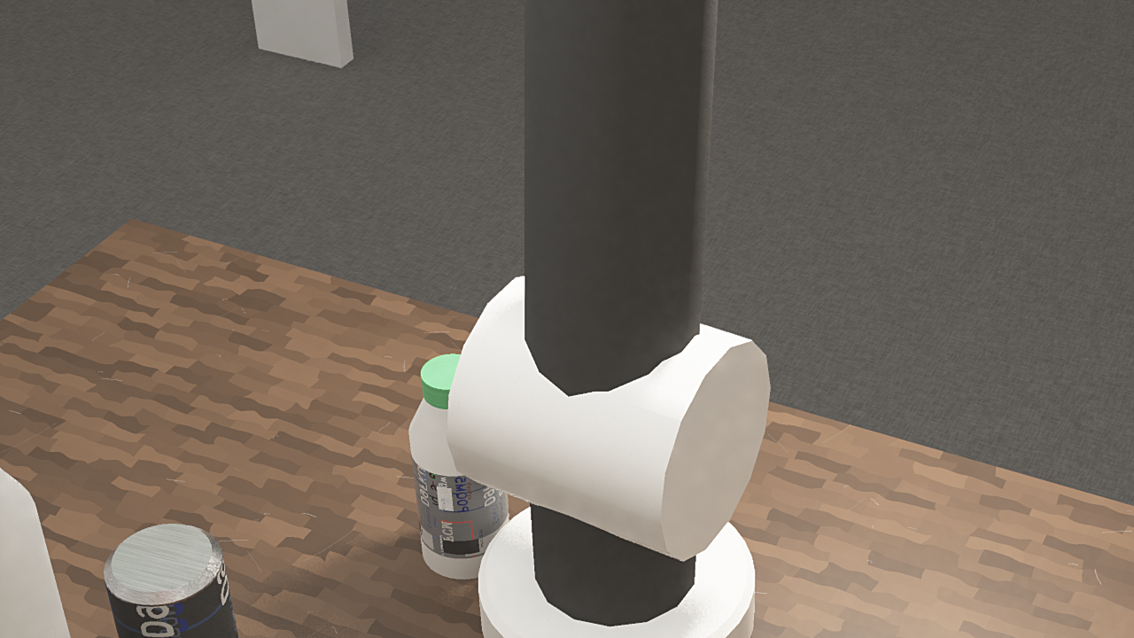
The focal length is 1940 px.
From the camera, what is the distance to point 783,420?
3.763 feet

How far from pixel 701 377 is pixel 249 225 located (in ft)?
6.78

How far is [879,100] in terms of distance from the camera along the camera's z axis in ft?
10.13

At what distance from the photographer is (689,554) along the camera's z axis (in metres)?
0.92

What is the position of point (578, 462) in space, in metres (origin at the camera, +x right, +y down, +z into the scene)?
(0.005, 0.066, 0.891)

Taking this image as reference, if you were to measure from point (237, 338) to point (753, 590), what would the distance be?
414 millimetres

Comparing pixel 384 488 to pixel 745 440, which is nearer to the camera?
pixel 745 440

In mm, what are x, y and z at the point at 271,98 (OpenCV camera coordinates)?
(-483, -360, 3176)

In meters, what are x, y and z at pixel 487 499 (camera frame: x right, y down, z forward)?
(-0.042, 0.095, 1.022)

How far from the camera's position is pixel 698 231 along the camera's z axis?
2.846 ft

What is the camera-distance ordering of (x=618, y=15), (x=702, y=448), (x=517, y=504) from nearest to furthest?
1. (x=618, y=15)
2. (x=702, y=448)
3. (x=517, y=504)

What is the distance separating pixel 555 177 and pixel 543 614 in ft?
0.81

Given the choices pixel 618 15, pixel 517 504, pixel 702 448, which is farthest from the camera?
pixel 517 504

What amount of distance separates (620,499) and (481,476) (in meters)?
0.08

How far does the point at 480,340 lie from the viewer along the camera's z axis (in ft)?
3.01

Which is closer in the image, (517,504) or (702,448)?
(702,448)

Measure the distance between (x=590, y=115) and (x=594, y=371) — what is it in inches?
4.98

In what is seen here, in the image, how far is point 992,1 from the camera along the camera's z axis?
3.35m

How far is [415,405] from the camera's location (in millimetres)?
1173

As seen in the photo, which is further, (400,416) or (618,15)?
(400,416)

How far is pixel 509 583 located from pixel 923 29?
2.45 meters

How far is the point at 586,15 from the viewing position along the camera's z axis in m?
0.79

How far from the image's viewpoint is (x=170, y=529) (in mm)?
888
